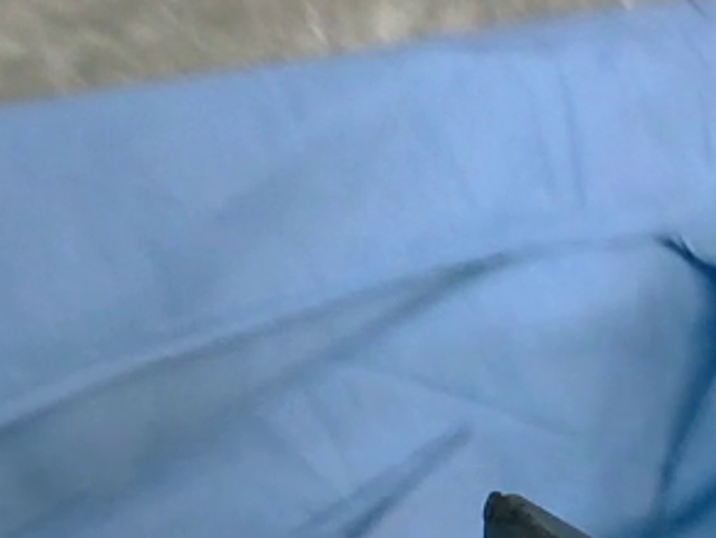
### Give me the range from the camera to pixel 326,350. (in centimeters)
That's 30.0 centimeters.

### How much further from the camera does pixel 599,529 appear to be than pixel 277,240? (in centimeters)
Pixel 599,529 is 5.6 centimeters farther back.

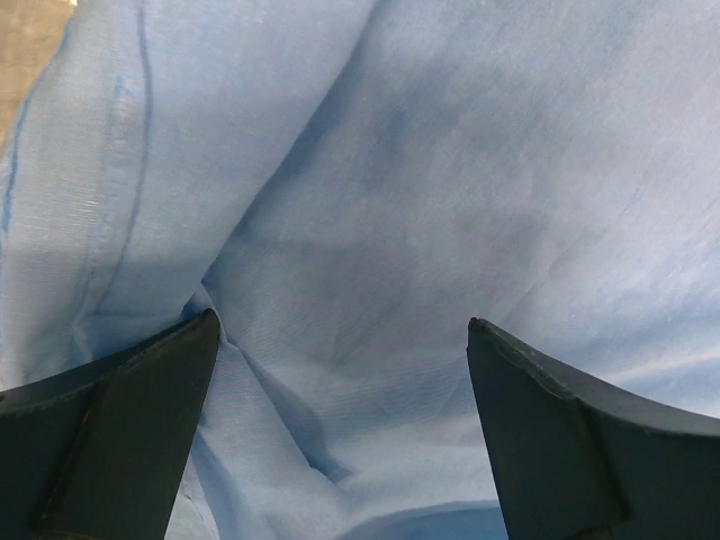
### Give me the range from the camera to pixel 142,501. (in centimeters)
That's 9.9 centimeters.

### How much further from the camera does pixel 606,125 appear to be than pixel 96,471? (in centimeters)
Pixel 606,125 is 7.1 centimeters farther back.

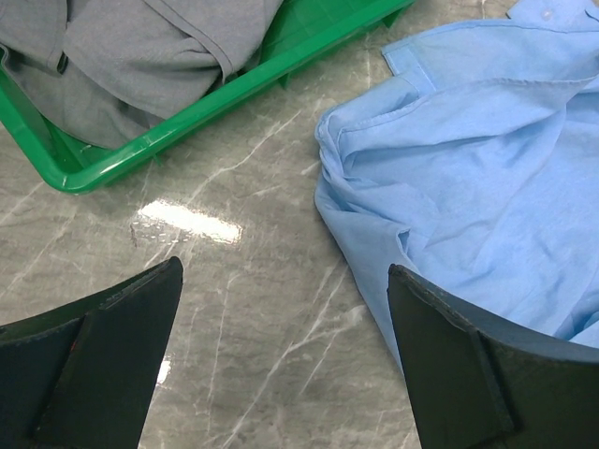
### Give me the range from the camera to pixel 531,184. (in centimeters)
That's 35.9 centimeters.

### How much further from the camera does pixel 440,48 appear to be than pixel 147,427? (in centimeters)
Pixel 440,48 is 9.1 centimeters farther back.

